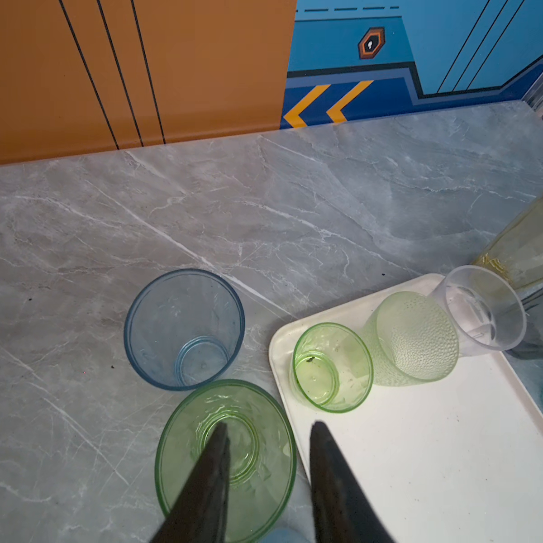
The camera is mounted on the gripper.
[request] Suppose the white tray at (458,459) and a cup placed at the exact middle of the image trade positions. Which way does the white tray at (458,459) travel, right or left?
[reply] Left.
[request] Which side of the image is free of the white tray at (458,459), left or right?
[reply] Left.
